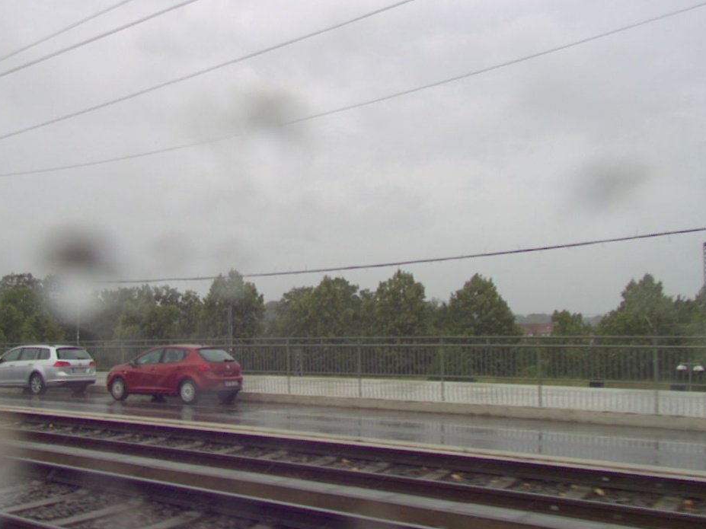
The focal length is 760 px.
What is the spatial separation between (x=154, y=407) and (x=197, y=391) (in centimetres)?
124

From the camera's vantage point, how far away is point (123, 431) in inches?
416

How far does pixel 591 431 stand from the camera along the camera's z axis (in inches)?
599

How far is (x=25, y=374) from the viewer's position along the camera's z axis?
2099cm

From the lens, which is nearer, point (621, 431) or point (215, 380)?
point (621, 431)

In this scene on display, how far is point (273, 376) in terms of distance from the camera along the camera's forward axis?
2432cm

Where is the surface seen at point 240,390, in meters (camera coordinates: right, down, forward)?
(-2.81, 3.04, 18.58)

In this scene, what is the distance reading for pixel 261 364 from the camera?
2487cm

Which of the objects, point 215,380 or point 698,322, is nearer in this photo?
point 215,380

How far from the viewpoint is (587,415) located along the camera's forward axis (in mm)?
15335

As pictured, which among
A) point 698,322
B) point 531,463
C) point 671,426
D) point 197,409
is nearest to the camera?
point 671,426

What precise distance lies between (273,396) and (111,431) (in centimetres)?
871

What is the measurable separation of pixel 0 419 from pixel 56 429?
168 cm

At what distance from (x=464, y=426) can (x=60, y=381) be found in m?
11.3

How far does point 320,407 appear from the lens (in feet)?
59.6

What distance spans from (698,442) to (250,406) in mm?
9705

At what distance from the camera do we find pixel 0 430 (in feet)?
36.8

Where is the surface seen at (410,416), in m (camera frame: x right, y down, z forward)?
(1.20, 3.24, 16.94)

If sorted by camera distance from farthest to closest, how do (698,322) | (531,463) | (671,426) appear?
1. (698,322)
2. (531,463)
3. (671,426)

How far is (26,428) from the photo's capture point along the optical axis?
11.4 meters

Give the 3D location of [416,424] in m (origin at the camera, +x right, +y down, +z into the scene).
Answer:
(1.31, 3.40, 16.97)

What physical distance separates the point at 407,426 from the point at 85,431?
807cm
